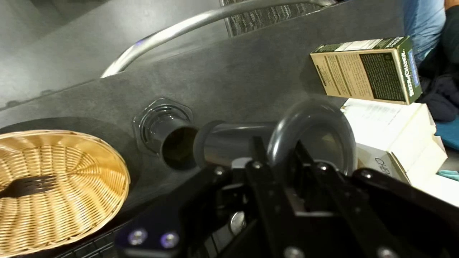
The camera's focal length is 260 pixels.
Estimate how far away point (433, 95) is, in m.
1.12
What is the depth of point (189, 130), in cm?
36.6
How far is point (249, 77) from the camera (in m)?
0.48
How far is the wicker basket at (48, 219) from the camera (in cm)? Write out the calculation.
Real span ≈ 15.4 cm
Edges: (65, 130), (65, 244)
Apparent span = 244 - 130 = 114 px
Distance = focal length * real span / apparent span = 260 * 15.4 / 114 = 35.1 cm
